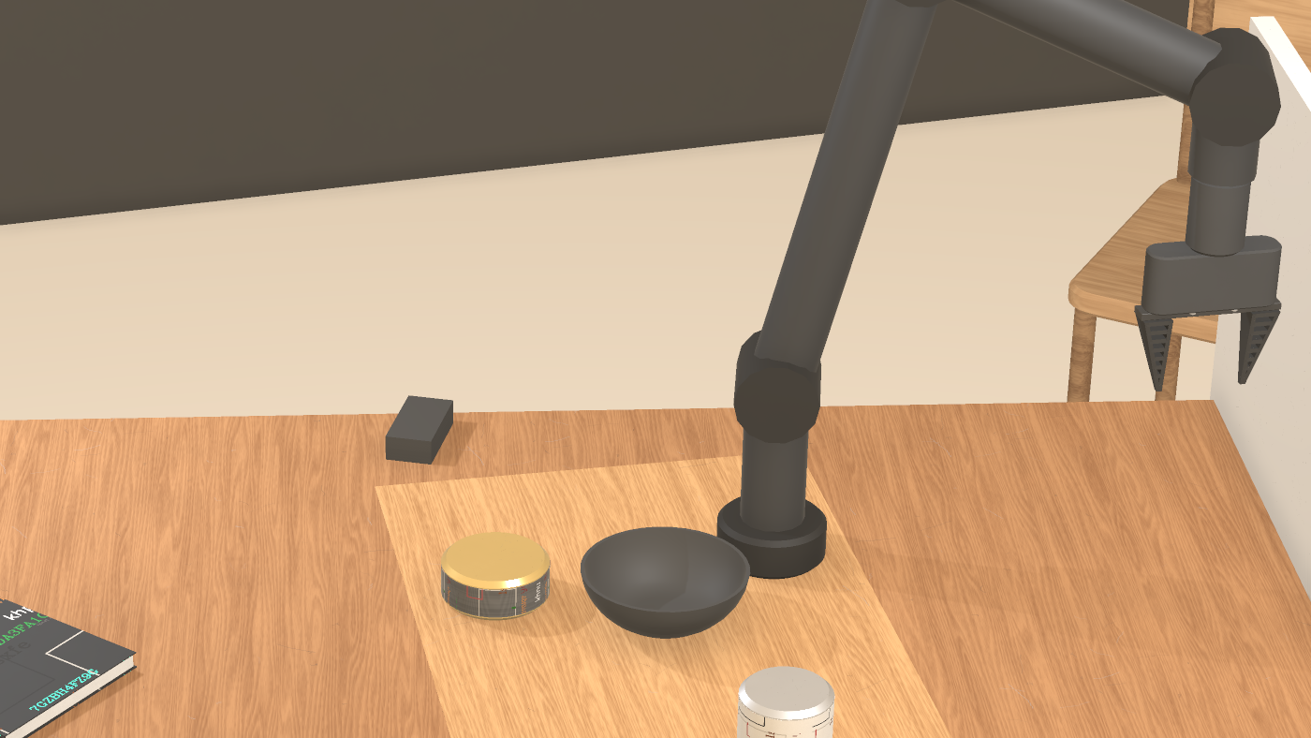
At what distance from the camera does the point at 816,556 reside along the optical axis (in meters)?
2.776

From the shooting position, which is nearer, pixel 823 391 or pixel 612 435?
pixel 612 435

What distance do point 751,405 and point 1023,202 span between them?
3.069m

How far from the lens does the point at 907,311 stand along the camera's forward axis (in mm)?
5340

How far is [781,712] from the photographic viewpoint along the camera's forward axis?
2370 millimetres

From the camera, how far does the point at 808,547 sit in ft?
9.069

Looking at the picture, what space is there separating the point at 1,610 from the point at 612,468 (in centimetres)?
53.9

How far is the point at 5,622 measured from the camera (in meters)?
2.660

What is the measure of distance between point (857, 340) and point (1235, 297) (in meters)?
2.581

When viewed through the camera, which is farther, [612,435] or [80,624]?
[612,435]

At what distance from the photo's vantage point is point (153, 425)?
9.771 ft

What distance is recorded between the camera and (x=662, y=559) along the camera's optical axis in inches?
108.29

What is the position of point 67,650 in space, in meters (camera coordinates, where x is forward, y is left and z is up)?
(2.625, 0.442, -0.211)

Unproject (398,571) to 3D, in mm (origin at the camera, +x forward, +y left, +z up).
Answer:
(2768, 204, -161)

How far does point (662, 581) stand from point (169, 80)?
2955 mm

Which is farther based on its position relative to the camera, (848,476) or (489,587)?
(848,476)

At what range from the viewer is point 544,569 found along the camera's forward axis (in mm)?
2711
